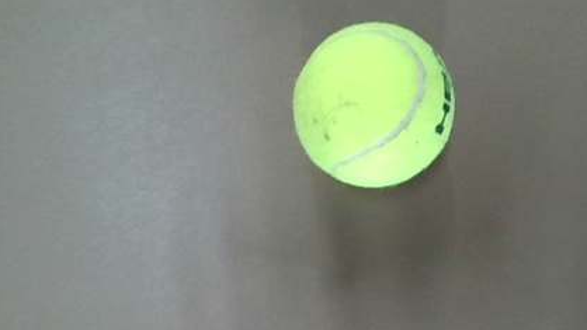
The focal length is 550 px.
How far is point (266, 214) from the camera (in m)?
0.26
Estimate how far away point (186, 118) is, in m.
0.25
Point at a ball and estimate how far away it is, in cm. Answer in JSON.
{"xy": [374, 89], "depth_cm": 20.0}
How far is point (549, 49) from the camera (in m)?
0.26
